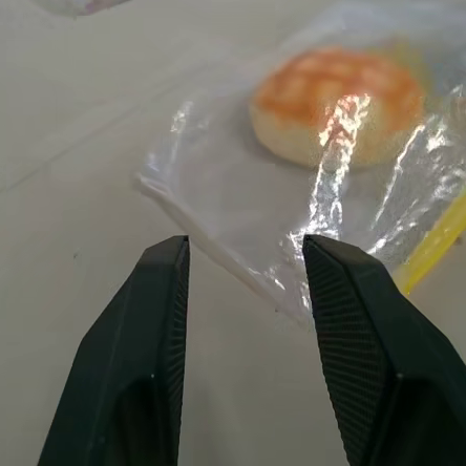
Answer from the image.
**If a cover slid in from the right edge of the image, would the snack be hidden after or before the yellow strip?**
after

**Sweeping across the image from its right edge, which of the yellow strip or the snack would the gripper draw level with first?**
the yellow strip

